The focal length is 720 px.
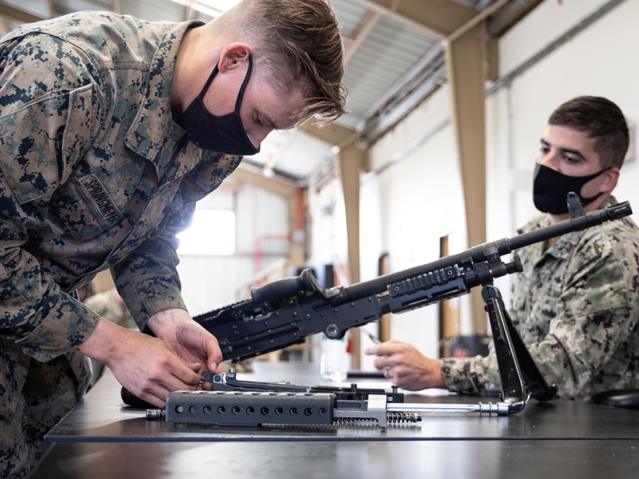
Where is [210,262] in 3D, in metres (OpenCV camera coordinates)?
(-2.05, 0.43, 13.43)

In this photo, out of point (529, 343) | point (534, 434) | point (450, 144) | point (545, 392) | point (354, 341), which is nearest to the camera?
point (534, 434)

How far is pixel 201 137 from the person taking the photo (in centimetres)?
121

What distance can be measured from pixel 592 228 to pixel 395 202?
6.23 m

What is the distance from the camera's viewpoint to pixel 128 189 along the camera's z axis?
1162 millimetres

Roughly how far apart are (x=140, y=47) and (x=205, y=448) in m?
0.67

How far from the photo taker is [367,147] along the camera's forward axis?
362 inches

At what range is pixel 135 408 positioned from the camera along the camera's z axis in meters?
1.17

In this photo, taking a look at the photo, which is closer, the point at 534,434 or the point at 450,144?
the point at 534,434

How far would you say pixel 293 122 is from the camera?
1.27 meters

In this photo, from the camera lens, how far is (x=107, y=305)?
4.46m

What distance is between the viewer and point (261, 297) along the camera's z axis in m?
1.47

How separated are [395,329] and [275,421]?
696 centimetres

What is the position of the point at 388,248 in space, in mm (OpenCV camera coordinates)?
(793, 106, 8283)

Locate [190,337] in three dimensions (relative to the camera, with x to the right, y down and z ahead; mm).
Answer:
(-237, 180, 1306)

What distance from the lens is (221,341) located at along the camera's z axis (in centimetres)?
152

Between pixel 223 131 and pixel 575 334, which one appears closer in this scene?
pixel 223 131

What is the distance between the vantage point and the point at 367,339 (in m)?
8.06

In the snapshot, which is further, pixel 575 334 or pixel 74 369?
pixel 575 334

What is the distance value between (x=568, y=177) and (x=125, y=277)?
1215mm

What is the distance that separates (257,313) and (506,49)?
415 cm

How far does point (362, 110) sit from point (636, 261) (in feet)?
21.6

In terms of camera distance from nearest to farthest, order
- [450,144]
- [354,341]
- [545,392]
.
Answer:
[545,392] → [450,144] → [354,341]
